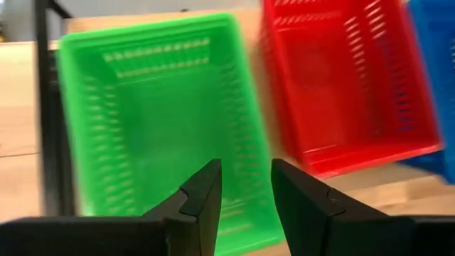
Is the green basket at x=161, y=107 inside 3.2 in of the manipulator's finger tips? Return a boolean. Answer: false
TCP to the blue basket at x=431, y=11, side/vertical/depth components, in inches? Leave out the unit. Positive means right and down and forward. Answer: [6.6, -3.3, 5.1]
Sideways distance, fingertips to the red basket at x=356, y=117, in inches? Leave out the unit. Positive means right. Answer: 4.8
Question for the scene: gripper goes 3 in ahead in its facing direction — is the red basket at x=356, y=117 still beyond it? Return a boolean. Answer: true
